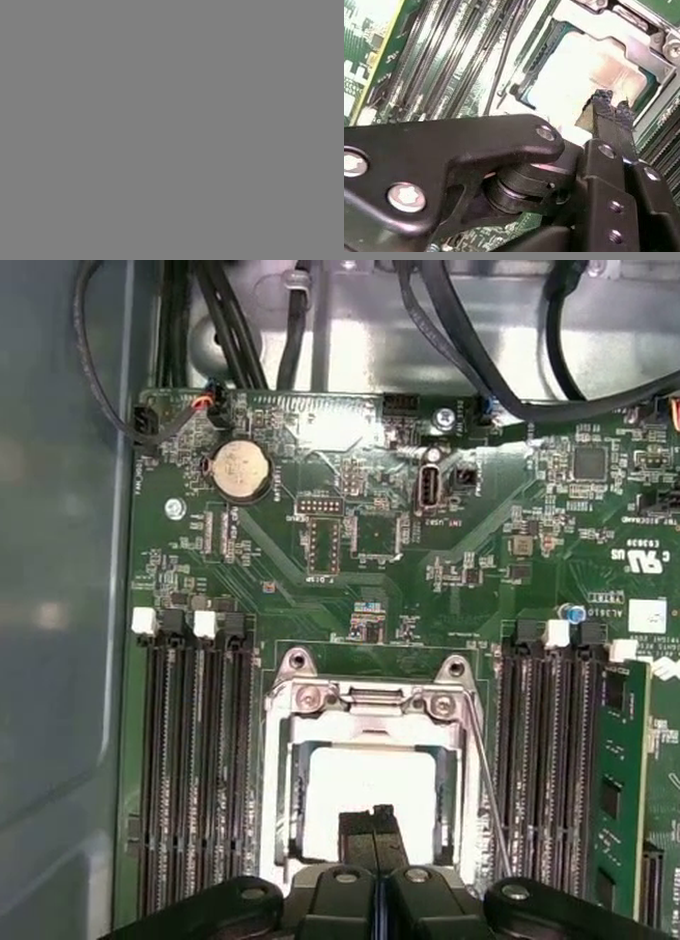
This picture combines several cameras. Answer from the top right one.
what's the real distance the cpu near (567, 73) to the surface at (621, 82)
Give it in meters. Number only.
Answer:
0.024
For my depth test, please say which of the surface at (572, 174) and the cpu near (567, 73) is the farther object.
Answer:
cpu near (567, 73)
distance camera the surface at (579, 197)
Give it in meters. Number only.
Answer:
0.096
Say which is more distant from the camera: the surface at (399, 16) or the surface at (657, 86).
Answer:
surface at (657, 86)
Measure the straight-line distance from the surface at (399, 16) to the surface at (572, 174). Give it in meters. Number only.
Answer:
0.086
